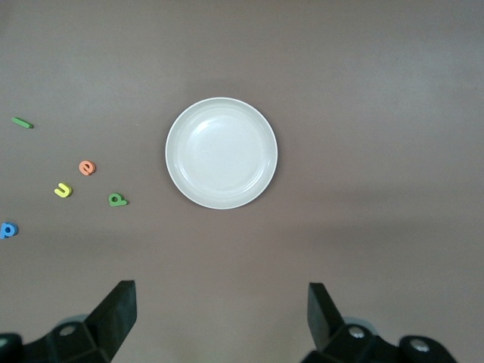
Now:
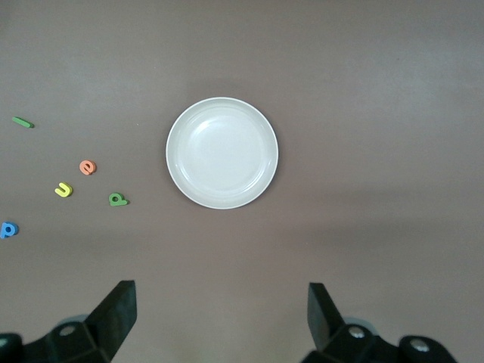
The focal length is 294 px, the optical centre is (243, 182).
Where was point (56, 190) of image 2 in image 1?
[55, 190]
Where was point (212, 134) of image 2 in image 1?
[211, 134]
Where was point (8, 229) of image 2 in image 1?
[8, 229]
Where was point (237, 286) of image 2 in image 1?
[237, 286]
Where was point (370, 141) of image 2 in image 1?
[369, 140]
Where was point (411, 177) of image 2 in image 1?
[410, 177]
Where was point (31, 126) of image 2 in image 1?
[30, 127]
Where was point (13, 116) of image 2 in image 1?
[12, 116]
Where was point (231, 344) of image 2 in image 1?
[231, 344]
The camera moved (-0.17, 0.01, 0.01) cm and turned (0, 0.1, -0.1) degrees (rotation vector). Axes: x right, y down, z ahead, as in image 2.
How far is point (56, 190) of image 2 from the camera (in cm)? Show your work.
Match in image 1: (55, 190)
Lens distortion: small
Without the rotation = (55, 190) rotated by (0, -0.1, 0.1) degrees = (54, 190)
Shift in x = 54 - 56 = -2 px, too small to triangulate
Depth by eye: about 54.5 cm
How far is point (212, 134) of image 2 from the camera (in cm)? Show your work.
Match in image 1: (211, 134)
Lens distortion: small
Without the rotation = (211, 134) rotated by (0, -0.1, 0.1) degrees = (211, 134)
Shift in x = 211 - 212 = -1 px, too small to triangulate
Depth by eye: about 53.0 cm
